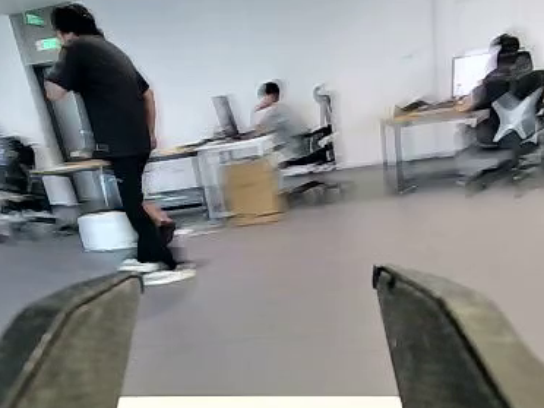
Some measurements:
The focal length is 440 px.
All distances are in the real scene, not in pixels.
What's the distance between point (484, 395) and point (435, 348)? around 1.3 cm
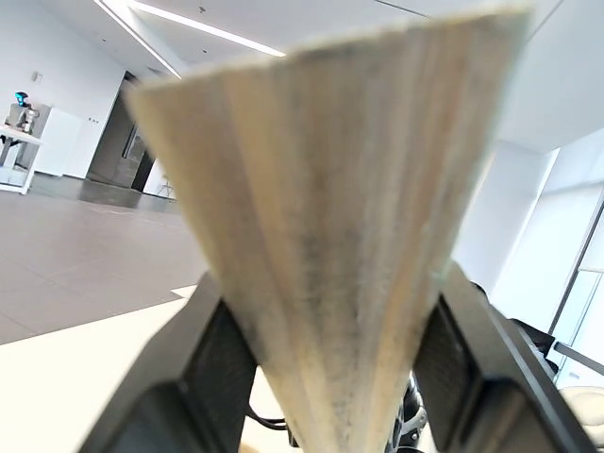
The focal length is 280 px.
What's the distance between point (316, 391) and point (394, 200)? around 5.4 cm
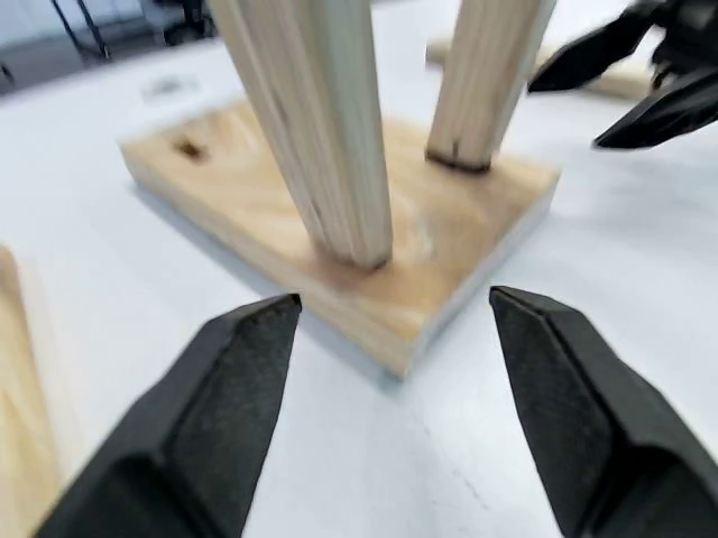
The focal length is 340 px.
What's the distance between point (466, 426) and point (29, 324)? around 21.5 cm
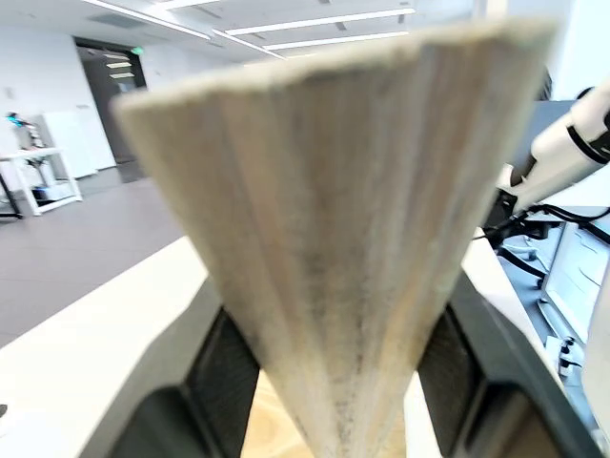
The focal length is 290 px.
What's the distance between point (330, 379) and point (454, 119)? around 6.1 cm
